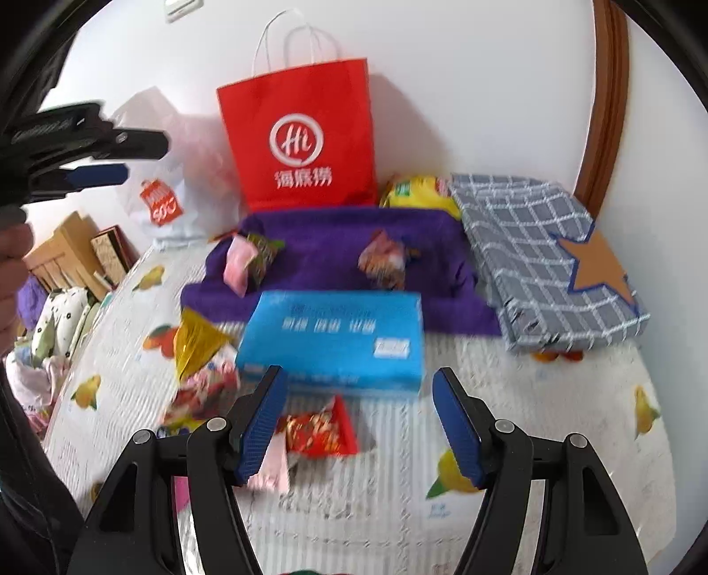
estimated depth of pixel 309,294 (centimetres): 25
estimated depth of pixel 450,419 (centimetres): 9
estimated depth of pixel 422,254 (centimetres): 36
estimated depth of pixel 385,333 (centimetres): 21
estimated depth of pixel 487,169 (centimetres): 45
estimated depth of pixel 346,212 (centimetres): 42
